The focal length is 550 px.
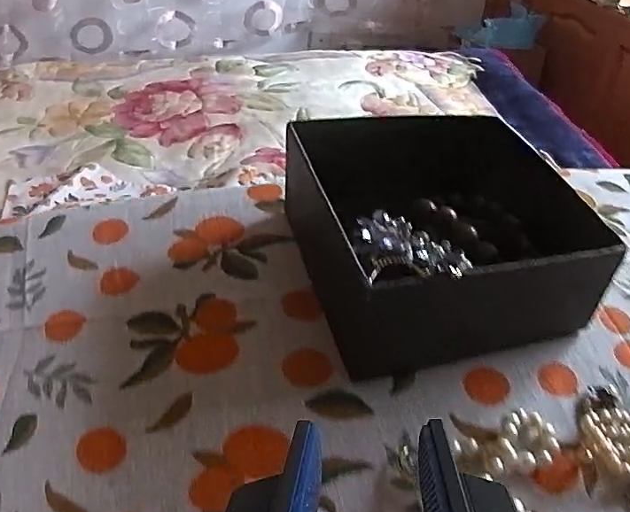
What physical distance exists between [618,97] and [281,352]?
5.516 ft

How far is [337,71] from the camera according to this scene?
1.238 meters

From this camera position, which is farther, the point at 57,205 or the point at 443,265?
the point at 57,205

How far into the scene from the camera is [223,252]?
0.282m

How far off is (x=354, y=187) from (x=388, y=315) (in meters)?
0.119

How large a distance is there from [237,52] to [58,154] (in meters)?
1.267

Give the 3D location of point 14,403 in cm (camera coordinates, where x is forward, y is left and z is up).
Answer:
(20.3, 13.0, -5.9)

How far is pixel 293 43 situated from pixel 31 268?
1965 millimetres

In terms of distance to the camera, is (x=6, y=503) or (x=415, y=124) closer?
(x=6, y=503)

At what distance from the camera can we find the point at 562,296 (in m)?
0.221

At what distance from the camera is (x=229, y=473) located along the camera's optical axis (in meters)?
0.187

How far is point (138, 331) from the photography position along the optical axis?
0.238m

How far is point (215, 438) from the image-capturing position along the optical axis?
0.199 m

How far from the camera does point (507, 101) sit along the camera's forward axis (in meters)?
1.211

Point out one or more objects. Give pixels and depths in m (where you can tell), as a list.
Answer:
- orange-print bedspread (19, 408): 0.201 m
- black box (453, 240)

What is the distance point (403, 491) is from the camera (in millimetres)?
185

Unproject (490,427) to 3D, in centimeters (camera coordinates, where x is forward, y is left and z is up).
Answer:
(20.7, -7.1, -7.0)

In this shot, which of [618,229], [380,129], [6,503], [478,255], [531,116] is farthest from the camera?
[531,116]
